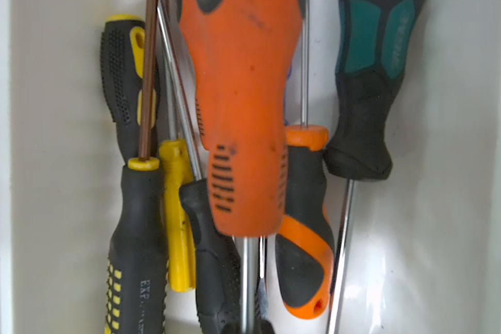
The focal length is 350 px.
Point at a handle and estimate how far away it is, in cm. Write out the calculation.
Pixel: (139, 256)
Opposite edges: (108, 266), (166, 268)
Span in the image = √((166 − 108)² + (268 − 266)²) = 58 px
Actual span ≈ 2.5 cm
Distance = focal length × actual span / span in the image = 350 × 2.5 / 58 = 15.1 cm
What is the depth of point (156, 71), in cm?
16.5
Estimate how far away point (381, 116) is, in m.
0.141
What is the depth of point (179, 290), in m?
0.169
